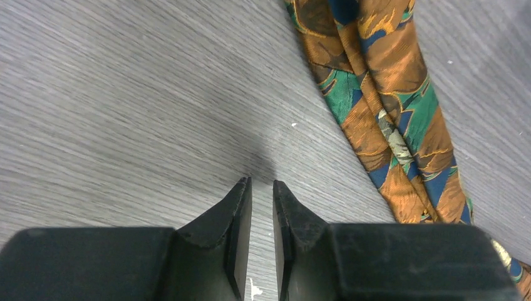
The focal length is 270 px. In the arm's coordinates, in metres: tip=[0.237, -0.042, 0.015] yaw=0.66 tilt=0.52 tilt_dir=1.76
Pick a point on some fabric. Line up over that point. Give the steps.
Fabric: pixel (356, 32)
Going straight down, the gripper lands at: (258, 180)
Offset right in the picture ~ 0.042 m
Offset up in the picture ~ 0.077 m
Picture right, in the arm's axes = (cos(yaw), sin(yaw)) = (cos(0.66), sin(0.66)) = (0.790, 0.613)
Picture up, in the arm's axes = (-sin(yaw), cos(yaw)) = (-0.613, 0.790)
Move = offset right * picture right + offset up * picture up = 0.042 * (0.790, 0.613) + 0.077 * (-0.613, 0.790) = (-0.014, 0.087) m
Goal = tip + move = (0.237, -0.042) + (-0.014, 0.087) = (0.223, 0.045) m
Distance to move = sqrt((-0.014)**2 + 0.087**2) = 0.088 m
Lined up already (within 0.02 m)? 0.088 >= 0.02, so no
